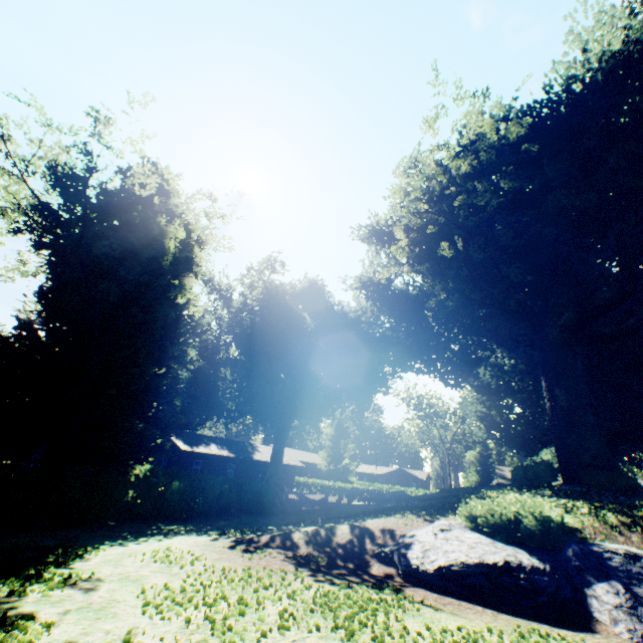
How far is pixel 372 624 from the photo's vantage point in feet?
18.0

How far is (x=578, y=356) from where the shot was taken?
23.7 m

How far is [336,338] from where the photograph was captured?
38625 mm

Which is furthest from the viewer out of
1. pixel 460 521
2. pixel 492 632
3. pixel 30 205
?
pixel 30 205

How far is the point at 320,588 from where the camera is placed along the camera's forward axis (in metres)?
7.03

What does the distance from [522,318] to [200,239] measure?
28166mm

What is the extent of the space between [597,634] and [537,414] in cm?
3210

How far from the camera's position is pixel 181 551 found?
843 centimetres

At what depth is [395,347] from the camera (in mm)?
29266

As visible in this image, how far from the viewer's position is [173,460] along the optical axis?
3625 centimetres

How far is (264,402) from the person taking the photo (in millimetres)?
36875

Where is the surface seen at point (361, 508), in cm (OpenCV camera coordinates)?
(284, 1342, 2303)

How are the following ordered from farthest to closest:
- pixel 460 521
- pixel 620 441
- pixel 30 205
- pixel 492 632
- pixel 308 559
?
1. pixel 620 441
2. pixel 30 205
3. pixel 460 521
4. pixel 308 559
5. pixel 492 632

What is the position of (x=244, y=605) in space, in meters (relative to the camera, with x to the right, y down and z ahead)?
(-1.35, 4.98, 5.64)

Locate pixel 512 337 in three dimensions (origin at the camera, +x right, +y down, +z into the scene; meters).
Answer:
(13.96, 1.14, 23.45)

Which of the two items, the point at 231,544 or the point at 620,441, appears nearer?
the point at 231,544

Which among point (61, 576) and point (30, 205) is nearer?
point (61, 576)

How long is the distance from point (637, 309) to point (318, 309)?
90.9ft

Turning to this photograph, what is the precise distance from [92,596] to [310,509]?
2343 centimetres

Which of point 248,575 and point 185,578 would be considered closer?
point 185,578

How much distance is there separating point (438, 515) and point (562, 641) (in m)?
5.92

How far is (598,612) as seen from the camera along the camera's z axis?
694 cm

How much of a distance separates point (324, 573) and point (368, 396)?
35.5m
